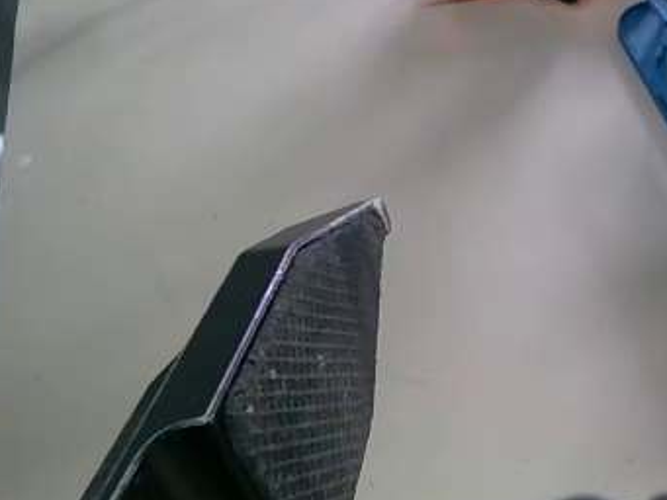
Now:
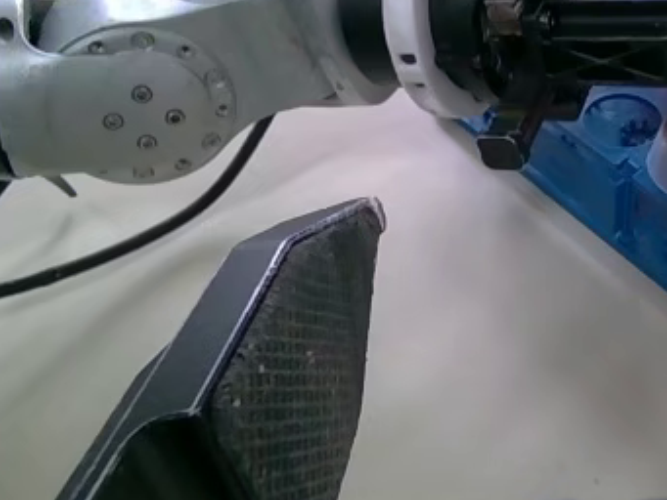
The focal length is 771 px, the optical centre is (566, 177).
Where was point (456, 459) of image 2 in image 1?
[511, 386]
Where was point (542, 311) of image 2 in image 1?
[643, 278]
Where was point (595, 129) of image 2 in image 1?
out of view
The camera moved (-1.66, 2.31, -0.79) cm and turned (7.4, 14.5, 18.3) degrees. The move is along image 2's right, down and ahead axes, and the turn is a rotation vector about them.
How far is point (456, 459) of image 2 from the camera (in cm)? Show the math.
Same point in image 1: (511, 386)
Lens distortion: small
Corrected for the turn = (511, 386) rotated by (-7.4, -14.5, -18.3) degrees = (396, 548)
Shift in y = 548 - 459 = 89 px
Pixels from centre = 548 - 177 = 371 px
Depth = (focal length * move down - pixels from centre * move ahead) / shift = (771 * 2.31 - 371 * (-0.79)) / 89 = (1781.01 - (-293.09)) / 89 = 2074.1 / 89 = 23.3 cm
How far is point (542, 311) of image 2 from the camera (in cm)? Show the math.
Same point in image 1: (643, 278)
Lens distortion: small
Corrected for the turn = (643, 278) rotated by (-7.4, -14.5, -18.3) degrees = (494, 382)
Shift in y = 382 - 311 = 71 px
Pixels from centre = 382 - 177 = 205 px
Depth = (focal length * move down - pixels from centre * move ahead) / shift = (771 * 2.31 - 205 * (-0.79)) / 71 = (1781.01 - (-161.95)) / 71 = 1942.96 / 71 = 27.4 cm
